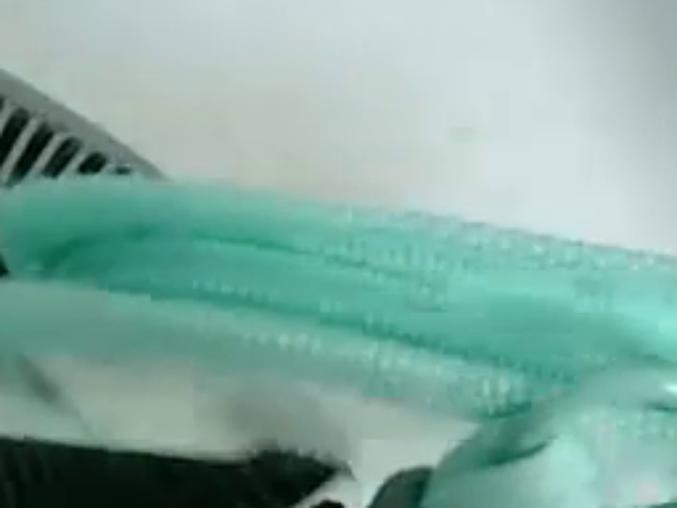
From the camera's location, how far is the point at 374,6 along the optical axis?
0.39 m

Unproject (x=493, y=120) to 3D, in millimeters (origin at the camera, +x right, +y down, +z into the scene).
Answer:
(49, -43, 383)

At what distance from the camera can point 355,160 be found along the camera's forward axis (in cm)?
35.9

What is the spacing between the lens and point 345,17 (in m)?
0.38

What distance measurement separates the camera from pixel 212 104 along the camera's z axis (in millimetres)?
350

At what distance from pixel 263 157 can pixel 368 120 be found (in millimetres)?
38

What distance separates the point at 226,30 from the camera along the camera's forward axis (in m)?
0.36

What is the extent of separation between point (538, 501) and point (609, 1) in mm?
344

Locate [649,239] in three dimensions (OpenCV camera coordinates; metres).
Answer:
(0.102, -0.005, 0.385)

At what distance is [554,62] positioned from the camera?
40.3 centimetres

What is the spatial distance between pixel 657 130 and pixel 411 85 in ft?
0.30

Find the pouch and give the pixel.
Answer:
[501,316]

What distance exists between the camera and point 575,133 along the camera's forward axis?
15.48 inches

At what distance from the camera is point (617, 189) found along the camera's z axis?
389 mm
